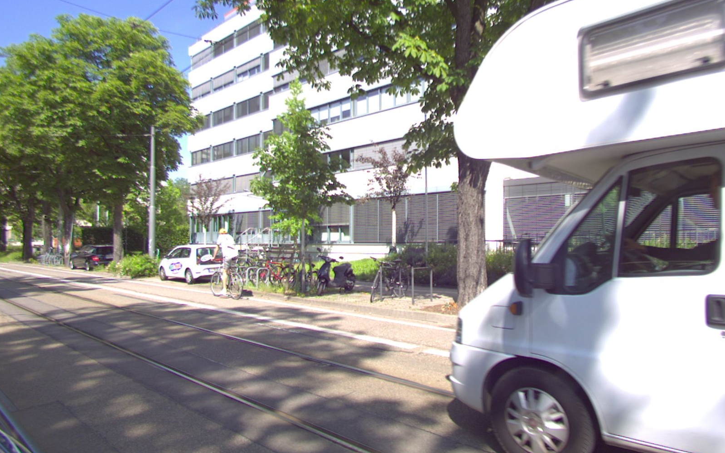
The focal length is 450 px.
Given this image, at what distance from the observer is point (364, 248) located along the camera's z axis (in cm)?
2628

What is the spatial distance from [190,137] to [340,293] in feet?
122

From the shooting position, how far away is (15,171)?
112ft

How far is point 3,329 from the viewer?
317 inches

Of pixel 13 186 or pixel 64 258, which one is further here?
pixel 13 186

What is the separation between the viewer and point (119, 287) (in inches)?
635

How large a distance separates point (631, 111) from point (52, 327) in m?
9.47

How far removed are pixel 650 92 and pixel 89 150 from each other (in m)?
25.3

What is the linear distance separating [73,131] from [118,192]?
351 cm

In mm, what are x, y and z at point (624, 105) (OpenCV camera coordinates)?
(1428, -641, 2424)

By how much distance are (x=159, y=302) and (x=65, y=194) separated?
2353 cm

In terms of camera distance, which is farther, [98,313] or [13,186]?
[13,186]

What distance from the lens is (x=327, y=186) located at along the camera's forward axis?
1438 cm

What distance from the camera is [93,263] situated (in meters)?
25.7

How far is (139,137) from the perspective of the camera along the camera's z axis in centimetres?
2528

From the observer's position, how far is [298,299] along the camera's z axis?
1270cm

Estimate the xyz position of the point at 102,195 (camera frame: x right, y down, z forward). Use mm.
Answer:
(-14444, -1685, 25804)

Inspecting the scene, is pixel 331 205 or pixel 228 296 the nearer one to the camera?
pixel 228 296

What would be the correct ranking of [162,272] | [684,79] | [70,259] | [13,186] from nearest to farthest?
1. [684,79]
2. [162,272]
3. [70,259]
4. [13,186]

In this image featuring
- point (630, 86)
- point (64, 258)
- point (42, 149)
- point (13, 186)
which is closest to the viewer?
point (630, 86)

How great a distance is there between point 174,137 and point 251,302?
20177 millimetres

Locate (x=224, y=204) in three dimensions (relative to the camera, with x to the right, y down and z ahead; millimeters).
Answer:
(-11152, -1753, 37001)

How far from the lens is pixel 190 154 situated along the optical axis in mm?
45522
